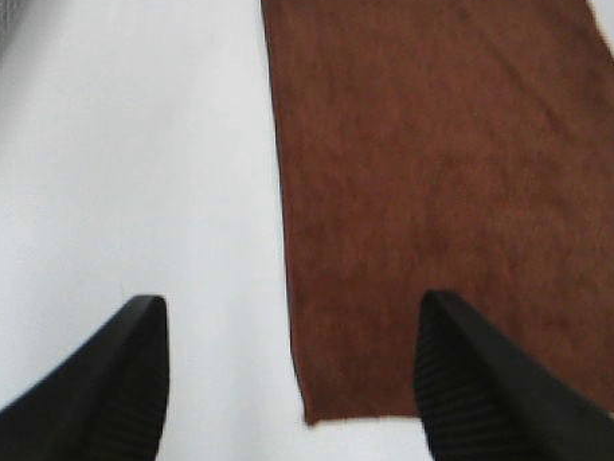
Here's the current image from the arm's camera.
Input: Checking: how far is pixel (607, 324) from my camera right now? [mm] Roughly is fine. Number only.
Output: 449
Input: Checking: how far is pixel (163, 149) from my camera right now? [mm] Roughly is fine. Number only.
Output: 393
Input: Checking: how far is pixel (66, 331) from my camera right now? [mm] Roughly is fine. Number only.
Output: 329
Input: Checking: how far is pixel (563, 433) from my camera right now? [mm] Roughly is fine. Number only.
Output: 78
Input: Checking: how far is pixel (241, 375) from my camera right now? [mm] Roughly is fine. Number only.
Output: 349
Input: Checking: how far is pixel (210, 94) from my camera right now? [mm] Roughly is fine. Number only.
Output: 424
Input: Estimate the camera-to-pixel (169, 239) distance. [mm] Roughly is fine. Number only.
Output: 369
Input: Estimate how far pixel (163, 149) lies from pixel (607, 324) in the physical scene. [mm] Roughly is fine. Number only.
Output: 308
